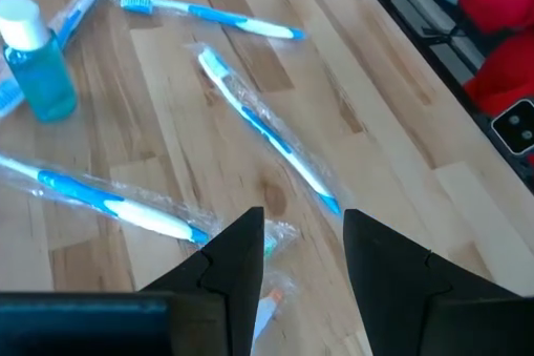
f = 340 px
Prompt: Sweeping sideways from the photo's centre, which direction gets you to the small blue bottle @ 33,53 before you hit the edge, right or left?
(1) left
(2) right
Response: (1)

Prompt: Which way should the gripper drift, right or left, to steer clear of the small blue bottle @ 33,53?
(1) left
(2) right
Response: (2)

